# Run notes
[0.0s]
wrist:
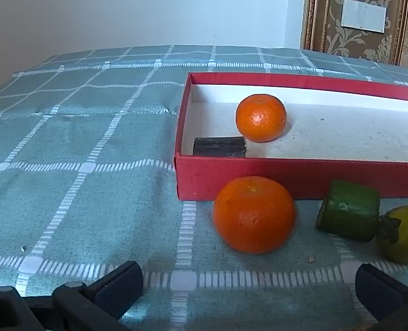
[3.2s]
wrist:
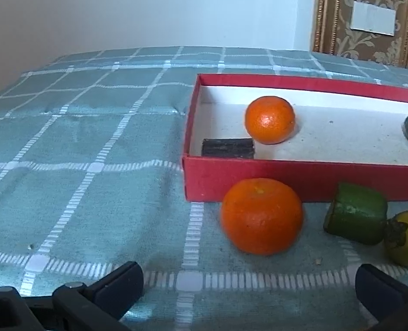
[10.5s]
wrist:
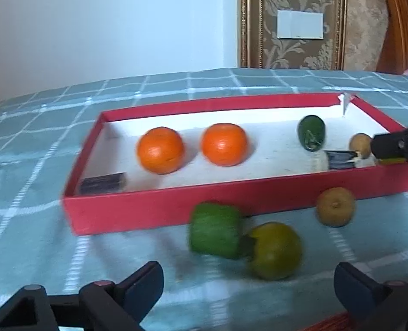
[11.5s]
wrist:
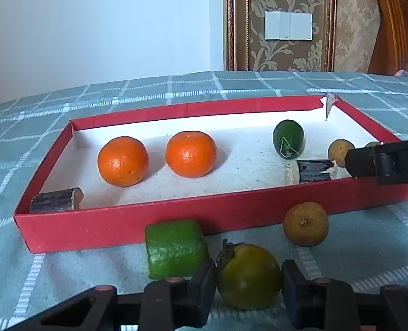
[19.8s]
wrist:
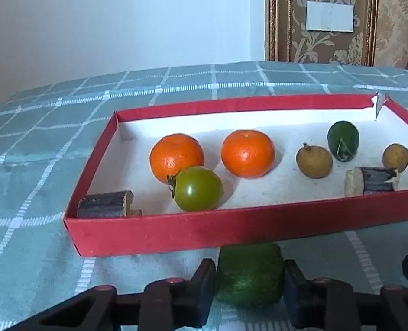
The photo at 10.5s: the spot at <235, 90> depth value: 535 millimeters.
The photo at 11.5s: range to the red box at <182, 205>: 191 millimeters.
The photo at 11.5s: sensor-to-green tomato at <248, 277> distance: 138 millimeters.
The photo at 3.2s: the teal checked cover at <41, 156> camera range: 266 millimeters.
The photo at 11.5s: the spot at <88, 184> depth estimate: 274 millimeters.
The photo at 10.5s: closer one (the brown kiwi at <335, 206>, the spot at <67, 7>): The brown kiwi at <335, 206>.
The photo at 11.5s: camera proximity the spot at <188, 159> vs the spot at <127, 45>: The spot at <188, 159>.
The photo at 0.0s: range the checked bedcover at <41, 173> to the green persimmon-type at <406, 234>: 259 millimeters.
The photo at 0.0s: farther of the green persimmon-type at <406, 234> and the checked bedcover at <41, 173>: The checked bedcover.
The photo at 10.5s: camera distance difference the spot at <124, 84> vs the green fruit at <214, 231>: 436 millimeters.
